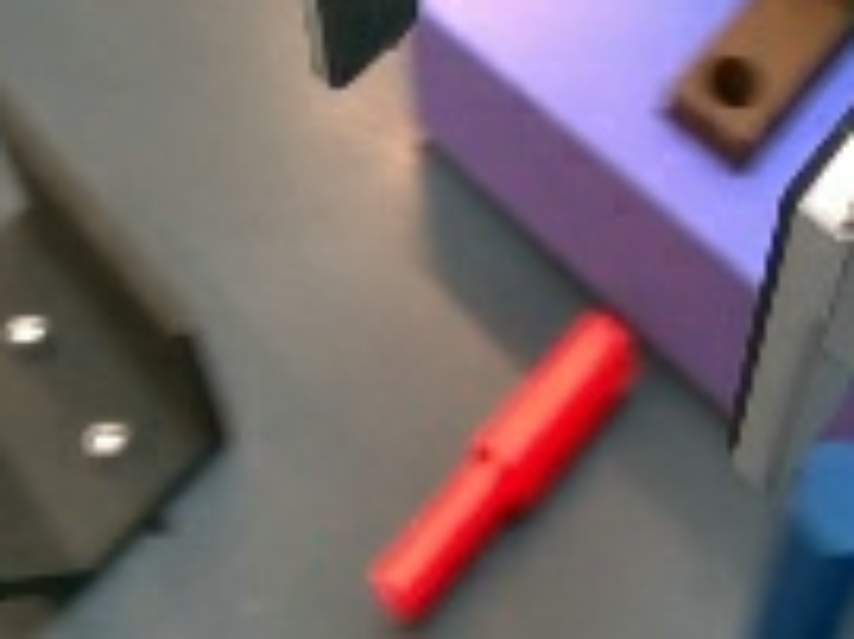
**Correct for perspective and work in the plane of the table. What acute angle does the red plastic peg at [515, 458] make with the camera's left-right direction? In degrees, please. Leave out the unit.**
39

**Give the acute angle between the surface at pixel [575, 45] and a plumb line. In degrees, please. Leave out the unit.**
90

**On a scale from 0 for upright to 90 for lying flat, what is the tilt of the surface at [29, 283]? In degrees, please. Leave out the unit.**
89

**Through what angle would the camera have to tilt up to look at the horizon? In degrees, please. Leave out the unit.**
49

